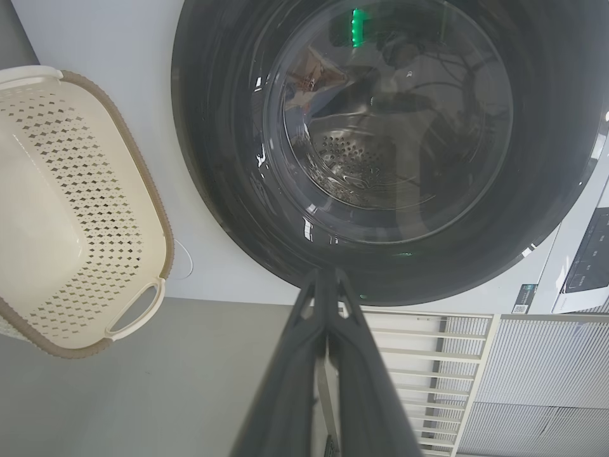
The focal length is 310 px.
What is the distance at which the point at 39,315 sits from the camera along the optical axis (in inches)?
15.69

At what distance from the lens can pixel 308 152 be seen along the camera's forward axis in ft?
1.30

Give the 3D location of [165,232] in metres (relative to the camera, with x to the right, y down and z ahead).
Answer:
(-0.195, 0.006, 0.462)

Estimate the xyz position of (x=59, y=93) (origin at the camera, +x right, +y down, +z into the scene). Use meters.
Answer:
(-0.244, -0.135, 0.323)

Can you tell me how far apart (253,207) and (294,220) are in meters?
0.06

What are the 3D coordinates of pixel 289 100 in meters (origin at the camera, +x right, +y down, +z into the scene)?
(-0.017, -0.148, 0.361)

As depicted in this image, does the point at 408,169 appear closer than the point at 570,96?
No

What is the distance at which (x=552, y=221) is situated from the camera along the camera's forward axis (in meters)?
0.31

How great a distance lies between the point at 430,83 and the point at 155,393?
68.6cm

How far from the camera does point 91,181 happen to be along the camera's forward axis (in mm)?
425

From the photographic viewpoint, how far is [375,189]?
0.40m

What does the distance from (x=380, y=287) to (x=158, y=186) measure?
0.33 metres

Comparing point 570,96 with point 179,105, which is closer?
point 570,96

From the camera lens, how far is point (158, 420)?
61.9 centimetres

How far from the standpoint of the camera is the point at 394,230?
41.2 cm

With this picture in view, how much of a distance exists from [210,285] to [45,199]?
0.25m

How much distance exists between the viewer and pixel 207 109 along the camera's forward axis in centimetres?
33.1

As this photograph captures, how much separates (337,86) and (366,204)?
0.15 metres

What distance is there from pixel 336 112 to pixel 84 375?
50.4 centimetres

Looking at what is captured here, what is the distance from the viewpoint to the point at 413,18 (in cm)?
28.4
